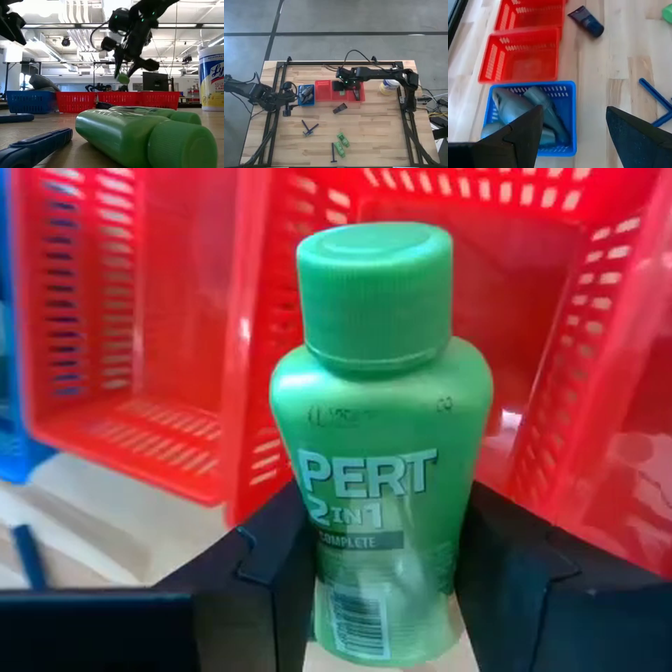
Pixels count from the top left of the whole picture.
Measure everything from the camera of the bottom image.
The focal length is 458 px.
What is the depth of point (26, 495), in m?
0.319
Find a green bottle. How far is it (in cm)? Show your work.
Pixel: (380, 448)
Edge pixels: (285, 445), (480, 445)
Size in the image = 480 - 285 = 195 px
Physical size ≈ 3.2 cm
Distance = focal length × physical size / size in the image = 458 × 3.2 / 195 = 7.5 cm
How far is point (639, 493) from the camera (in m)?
0.171
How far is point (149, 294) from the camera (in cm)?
22.1
